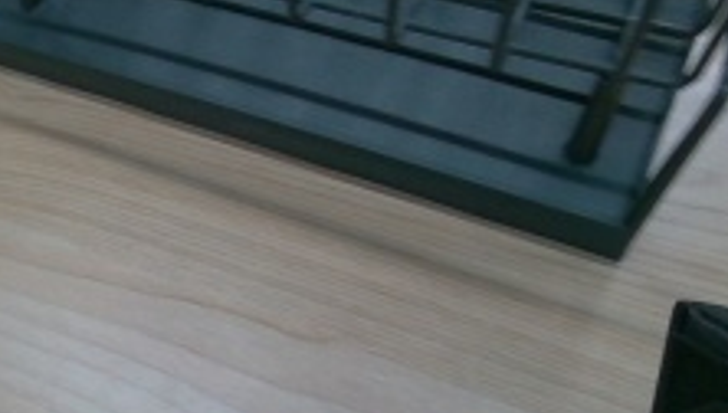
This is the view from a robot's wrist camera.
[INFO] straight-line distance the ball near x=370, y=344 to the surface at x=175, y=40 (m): Ball not visible
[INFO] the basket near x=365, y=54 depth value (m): 0.229
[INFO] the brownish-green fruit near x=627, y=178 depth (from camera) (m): Brownish-green fruit not found
